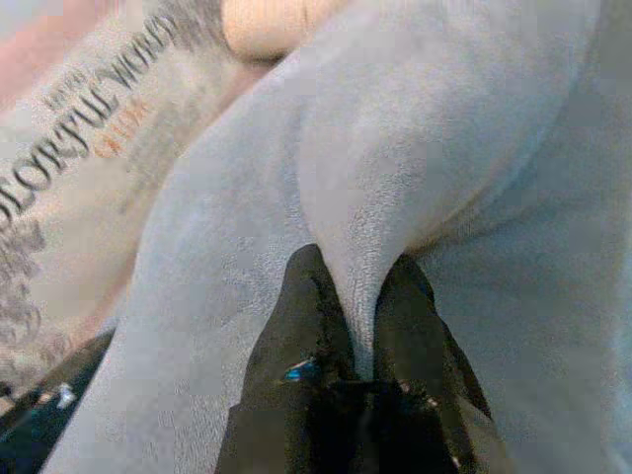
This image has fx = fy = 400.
**Estimate depth: the spot at pixel (237, 296). Report lengths in cm. No need to be exact. Say it as you would aloud.**
eleven centimetres

**What's the range from the camera to the spot at pixel (380, 276)? Report lengths in cm. No need to be exact. Say it as you would aloud.**
seven centimetres

**depth from camera for the spot at pixel (431, 316)
Report lengths in cm. No need to be exact. Say it as you would aloud.**
seven centimetres

